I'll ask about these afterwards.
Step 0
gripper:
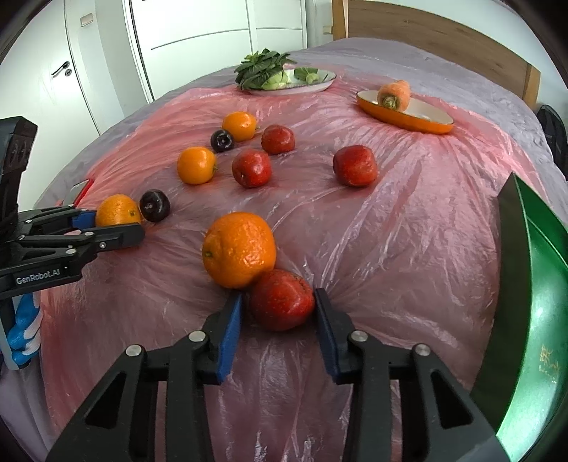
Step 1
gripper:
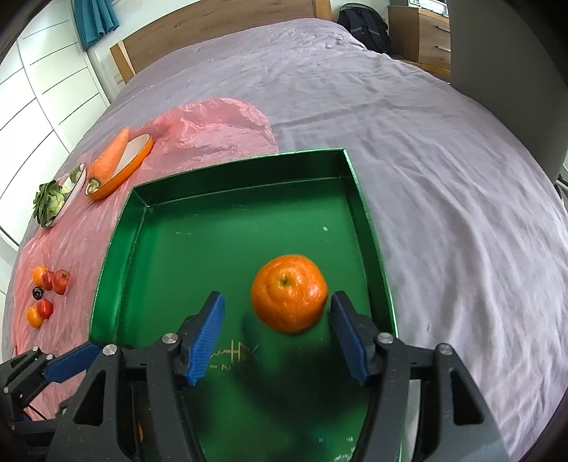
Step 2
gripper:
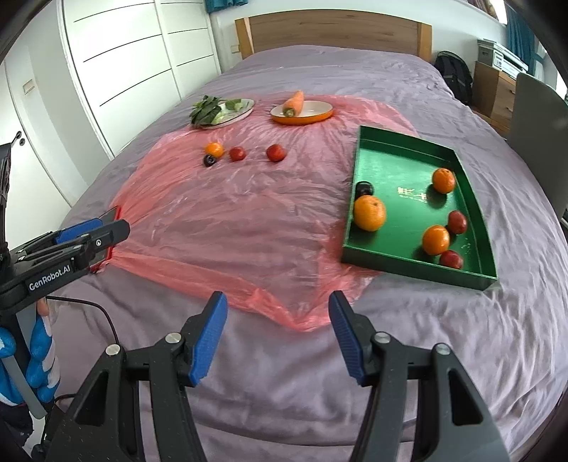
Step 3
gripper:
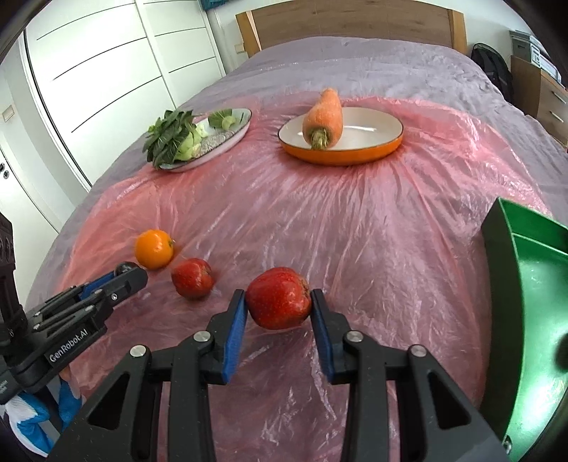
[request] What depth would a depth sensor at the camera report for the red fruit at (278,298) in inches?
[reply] 4.0
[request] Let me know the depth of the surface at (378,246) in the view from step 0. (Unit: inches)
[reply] 4.5
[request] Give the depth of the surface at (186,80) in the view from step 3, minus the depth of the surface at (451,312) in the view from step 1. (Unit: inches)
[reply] 36.6
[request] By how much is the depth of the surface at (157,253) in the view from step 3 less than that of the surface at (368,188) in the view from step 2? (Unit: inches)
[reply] 3.8
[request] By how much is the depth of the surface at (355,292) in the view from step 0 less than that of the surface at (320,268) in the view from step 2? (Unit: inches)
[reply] 5.3
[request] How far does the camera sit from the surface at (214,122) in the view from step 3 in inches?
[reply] 15.6
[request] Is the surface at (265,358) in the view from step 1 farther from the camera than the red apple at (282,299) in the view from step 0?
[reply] Yep
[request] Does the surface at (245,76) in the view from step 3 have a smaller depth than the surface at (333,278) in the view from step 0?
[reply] Nope
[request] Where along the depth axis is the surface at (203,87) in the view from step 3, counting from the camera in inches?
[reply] 46.9
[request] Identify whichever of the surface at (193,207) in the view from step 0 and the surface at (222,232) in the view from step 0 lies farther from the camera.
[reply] surface at (193,207) in the view from step 0
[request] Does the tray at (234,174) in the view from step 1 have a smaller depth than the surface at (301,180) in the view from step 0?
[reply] Nope
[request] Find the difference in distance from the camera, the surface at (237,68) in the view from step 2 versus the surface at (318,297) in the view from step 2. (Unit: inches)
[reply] 35.8
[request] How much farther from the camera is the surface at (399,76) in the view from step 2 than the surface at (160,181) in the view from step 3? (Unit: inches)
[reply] 19.7
